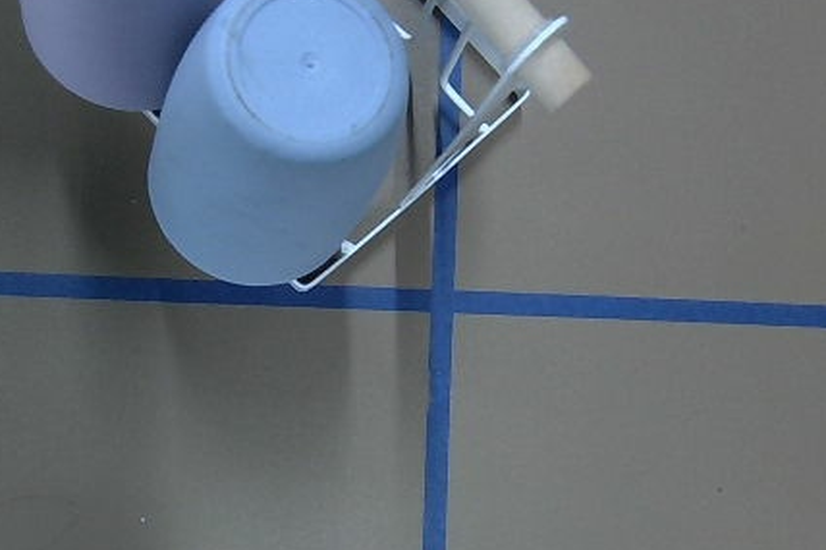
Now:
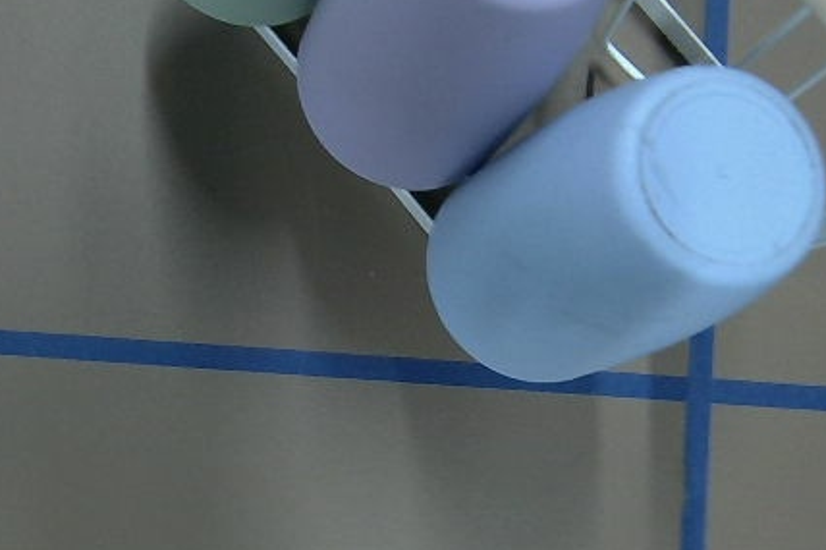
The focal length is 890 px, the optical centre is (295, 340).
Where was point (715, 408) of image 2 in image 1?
[457, 317]
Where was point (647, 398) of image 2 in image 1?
[395, 310]
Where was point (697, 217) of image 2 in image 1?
[281, 101]
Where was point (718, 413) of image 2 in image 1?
[460, 322]
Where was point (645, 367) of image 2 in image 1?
[390, 281]
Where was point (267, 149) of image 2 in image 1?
[31, 85]
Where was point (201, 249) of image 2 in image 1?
out of view
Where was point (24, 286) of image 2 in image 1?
out of view
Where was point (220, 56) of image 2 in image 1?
out of view
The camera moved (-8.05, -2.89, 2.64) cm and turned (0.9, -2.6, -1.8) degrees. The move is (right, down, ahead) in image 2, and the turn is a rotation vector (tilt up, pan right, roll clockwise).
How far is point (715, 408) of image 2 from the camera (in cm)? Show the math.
Same point in image 1: (457, 317)
Lens distortion: small
Corrected for the turn = (457, 317) rotated by (-0.9, 2.6, 1.8) degrees = (499, 337)
Disparity in x = 499 − 715 = -216 px
Pixels from centre = 499 − 295 = 204 px
Depth = (focal length × move right − pixels from centre × move ahead) ÷ disparity = (890 × (-8.05) − 204 × 2.64) ÷ (-216) = (-7164.5 − 538.56) ÷ (-216) = -7703.06 ÷ (-216) = 35.7 cm
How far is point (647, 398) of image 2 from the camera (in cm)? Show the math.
Same point in image 1: (395, 310)
Lens distortion: small
Corrected for the turn = (395, 310) rotated by (-0.9, 2.6, 1.8) degrees = (437, 328)
Disparity in x = 437 − 647 = -210 px
Pixels from centre = 437 − 295 = 142 px
Depth = (focal length × move right − pixels from centre × move ahead) ÷ disparity = (890 × (-8.05) − 142 × 2.64) ÷ (-210) = (-7164.5 − 374.88) ÷ (-210) = -7539.38 ÷ (-210) = 35.9 cm
